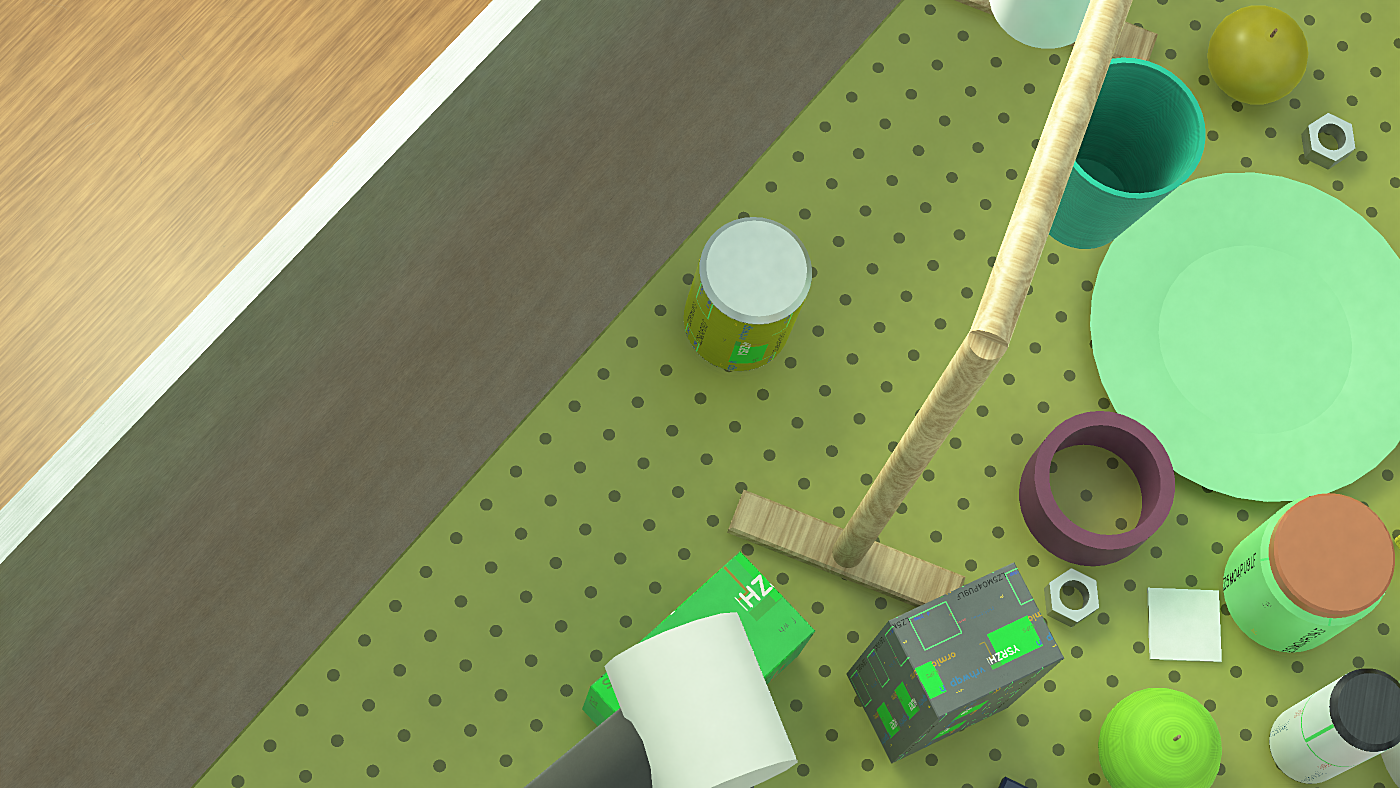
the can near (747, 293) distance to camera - 5.9 feet
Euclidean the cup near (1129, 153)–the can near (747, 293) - 1.0 feet
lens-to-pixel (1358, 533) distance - 5.9 feet
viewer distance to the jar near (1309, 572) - 5.9 feet
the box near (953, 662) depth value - 5.6 feet
